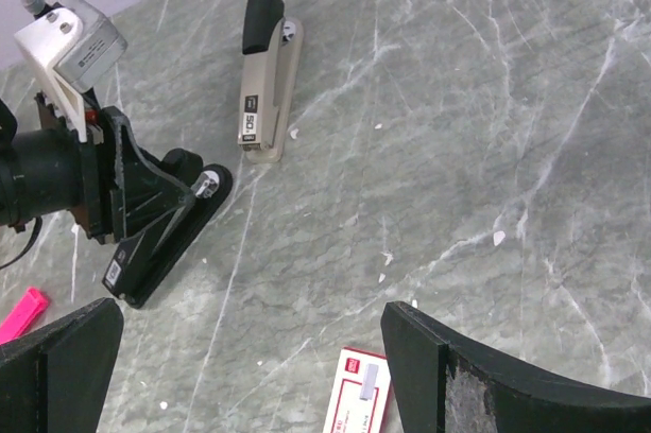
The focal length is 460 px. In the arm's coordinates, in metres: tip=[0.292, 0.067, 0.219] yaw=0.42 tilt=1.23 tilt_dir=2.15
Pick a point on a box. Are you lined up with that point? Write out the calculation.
Box: at (361, 387)
Where the gripper would land if lowered straight down: (382, 364)
Offset right in the image: about -0.014 m
Offset up in the image: about -0.017 m
Image right, in the arm's axes = (cos(yaw), sin(yaw)) = (cos(0.42), sin(0.42)) = (0.913, 0.408)
Image up, in the arm's axes = (-sin(yaw), cos(yaw)) = (-0.408, 0.913)
Move = offset right * image right + offset up * image up = -0.014 * (0.913, 0.408) + (-0.017) * (-0.408, 0.913) = (-0.006, -0.021) m
Target = tip + move = (0.292, 0.067) + (-0.006, -0.021) = (0.286, 0.046) m
Length of the move = sqrt((-0.006)^2 + (-0.021)^2) = 0.022 m
Lined up (within 0.02 m)? 0.022 >= 0.02, so no
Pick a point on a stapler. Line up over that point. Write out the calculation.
Stapler: at (274, 32)
Where the gripper would land if lowered straight down: (382, 364)
Offset right in the image: about -0.061 m
Offset up in the image: about 0.281 m
Image right, in the arm's axes = (cos(yaw), sin(yaw)) = (cos(0.42), sin(0.42)) = (0.913, 0.408)
Image up, in the arm's axes = (-sin(yaw), cos(yaw)) = (-0.408, 0.913)
Move = offset right * image right + offset up * image up = -0.061 * (0.913, 0.408) + 0.281 * (-0.408, 0.913) = (-0.170, 0.232) m
Target = tip + move = (0.292, 0.067) + (-0.170, 0.232) = (0.122, 0.299) m
Length of the move = sqrt((-0.170)^2 + 0.232^2) = 0.288 m
Lined up before the move (within 0.02 m)? 0.288 >= 0.02, so no
